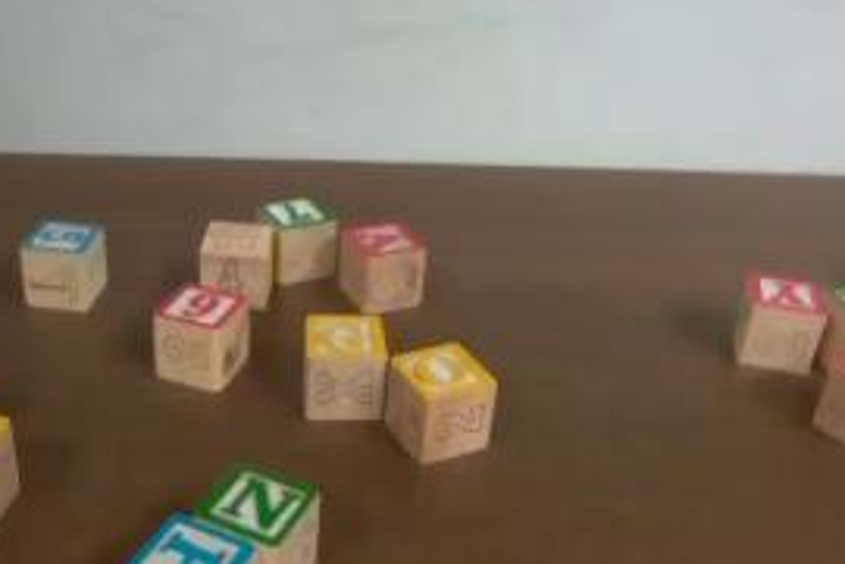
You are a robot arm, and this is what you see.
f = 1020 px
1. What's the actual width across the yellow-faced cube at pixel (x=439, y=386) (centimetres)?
4
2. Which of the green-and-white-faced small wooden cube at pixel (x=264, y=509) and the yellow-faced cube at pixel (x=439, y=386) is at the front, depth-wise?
green-and-white-faced small wooden cube
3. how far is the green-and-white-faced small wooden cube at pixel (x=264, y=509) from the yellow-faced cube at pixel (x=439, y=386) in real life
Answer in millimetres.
93
